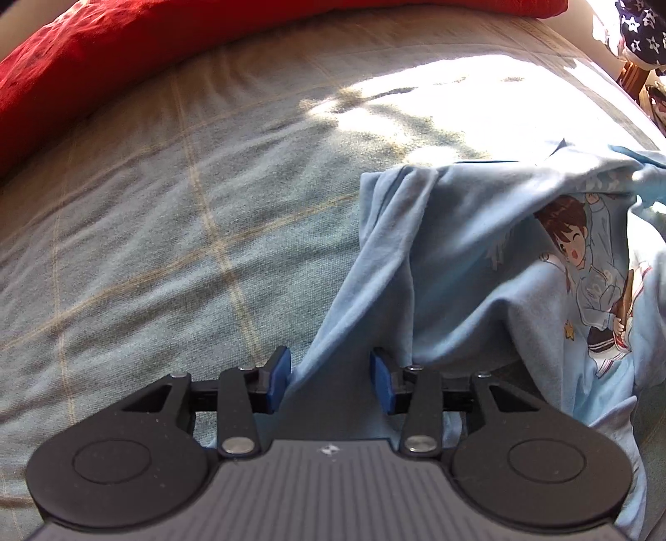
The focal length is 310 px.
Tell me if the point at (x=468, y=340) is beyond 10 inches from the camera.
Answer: No
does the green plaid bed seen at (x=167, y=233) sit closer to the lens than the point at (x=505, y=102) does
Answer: Yes
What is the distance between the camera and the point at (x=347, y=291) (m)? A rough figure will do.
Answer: Roughly 0.15 meters
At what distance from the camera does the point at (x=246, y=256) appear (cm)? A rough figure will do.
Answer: Roughly 20 centimeters
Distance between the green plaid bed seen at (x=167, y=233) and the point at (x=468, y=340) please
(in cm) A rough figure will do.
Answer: Roughly 21 centimeters
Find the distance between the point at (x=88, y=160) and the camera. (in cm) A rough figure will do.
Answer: Roughly 25 centimeters
